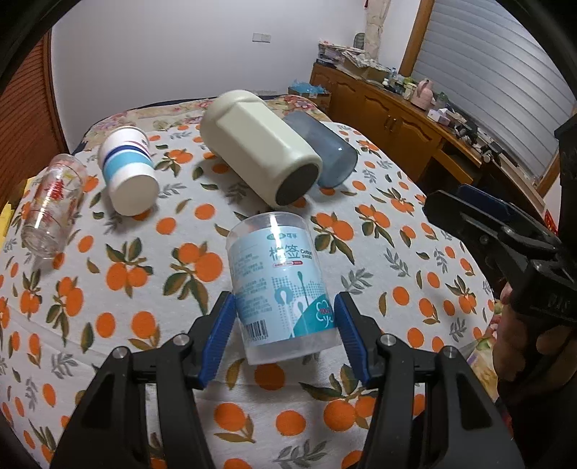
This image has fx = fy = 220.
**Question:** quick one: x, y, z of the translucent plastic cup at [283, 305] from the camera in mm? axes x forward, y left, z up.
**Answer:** 102, 2, -31

